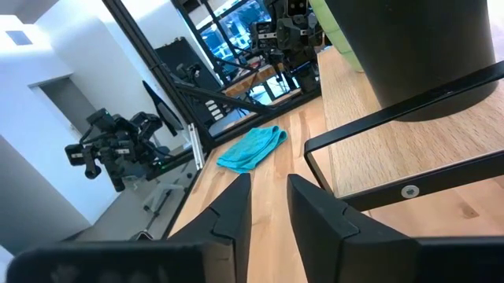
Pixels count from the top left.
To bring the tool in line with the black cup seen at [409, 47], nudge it right.
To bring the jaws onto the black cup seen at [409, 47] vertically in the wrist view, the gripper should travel 2 in up.
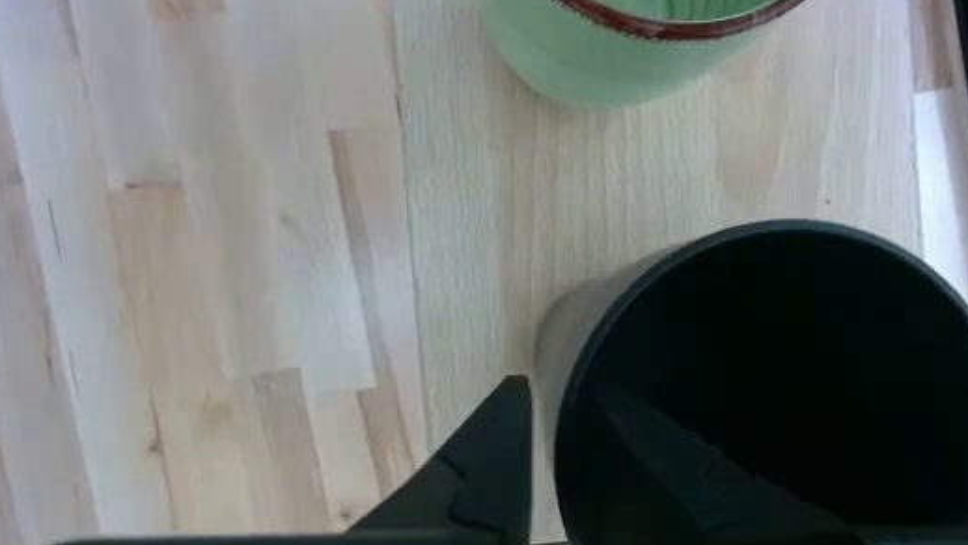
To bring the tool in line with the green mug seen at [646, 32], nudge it right.
